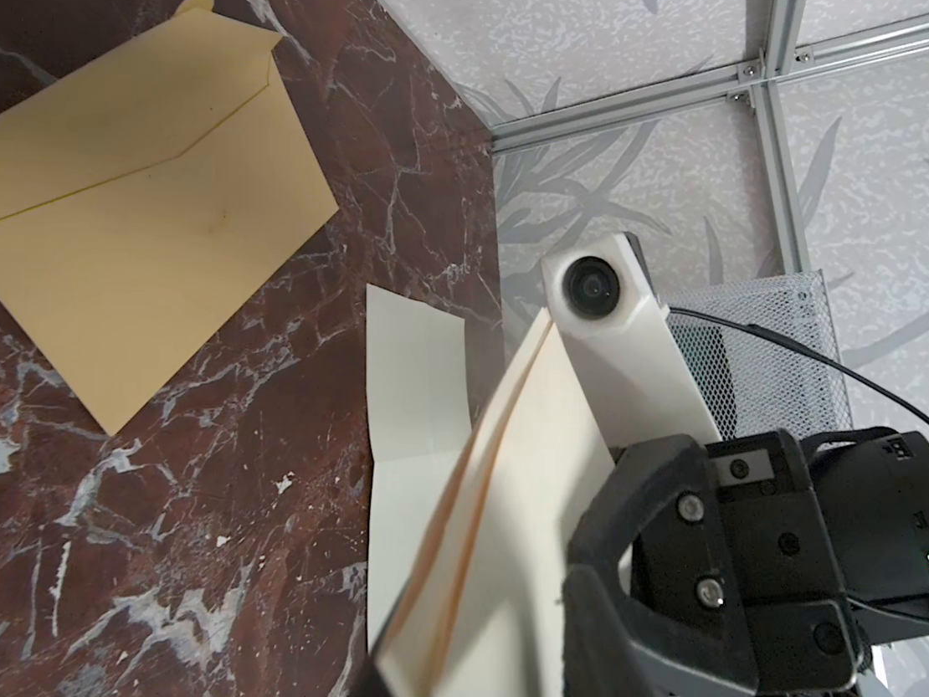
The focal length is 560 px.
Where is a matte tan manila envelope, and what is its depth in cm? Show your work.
Position in the image: (135, 196)
Endpoints: (65, 76), (246, 300)
Size in the image = √((246 − 65)² + (300 − 76)²) = 288 px
True size ≈ 13.8 cm
Depth = focal length × true size / size in the image = 560 × 13.8 / 288 = 26.8 cm
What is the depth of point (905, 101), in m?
0.701
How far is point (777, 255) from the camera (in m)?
0.722
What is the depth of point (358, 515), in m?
0.404
